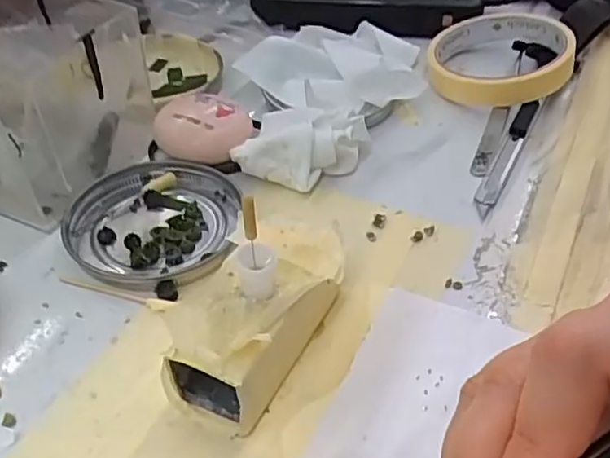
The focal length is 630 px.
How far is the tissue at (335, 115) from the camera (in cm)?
36.3
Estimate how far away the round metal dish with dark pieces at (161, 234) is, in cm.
29.2
